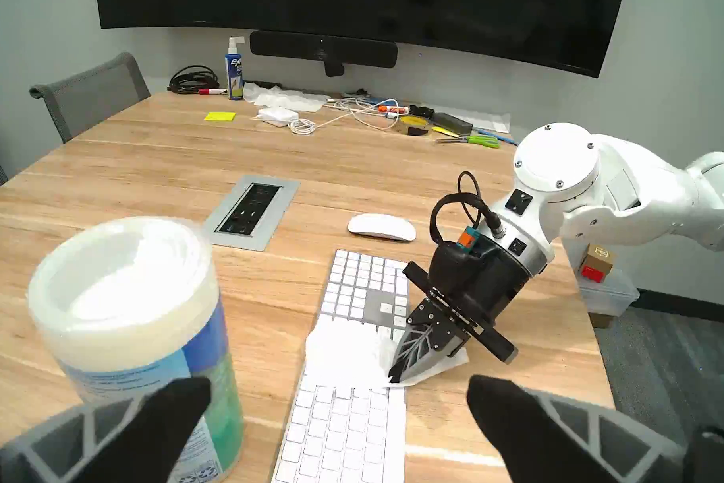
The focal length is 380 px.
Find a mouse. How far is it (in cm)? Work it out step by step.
Location: (382, 225)
Edges: (348, 221), (416, 231)
Apparent size = sqrt((416 - 348)^2 + (231 - 221)^2) = 69 px
Physical size ≈ 11.4 cm
Distance = focal length * physical size / apparent size = 380 * 11.4 / 69 = 62.8 cm
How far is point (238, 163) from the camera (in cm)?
82.2
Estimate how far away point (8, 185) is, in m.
0.700
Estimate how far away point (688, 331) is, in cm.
165.8
